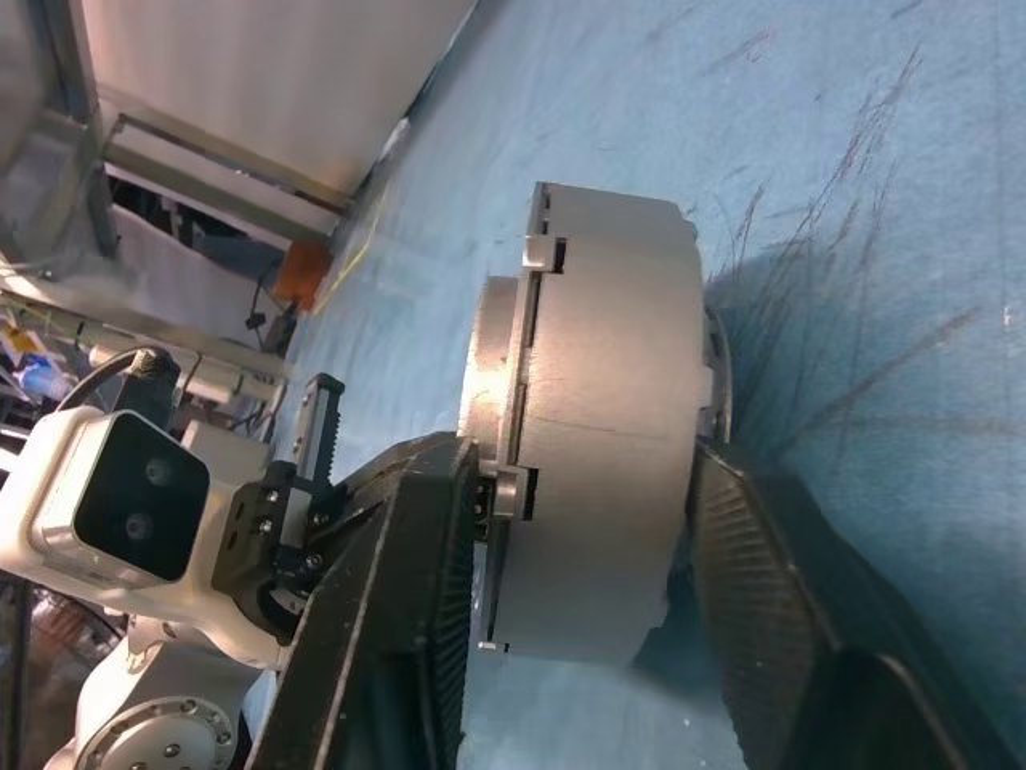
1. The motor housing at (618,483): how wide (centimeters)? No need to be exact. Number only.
4
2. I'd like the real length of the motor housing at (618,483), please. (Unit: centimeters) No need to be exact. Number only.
8
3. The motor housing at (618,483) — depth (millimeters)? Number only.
92
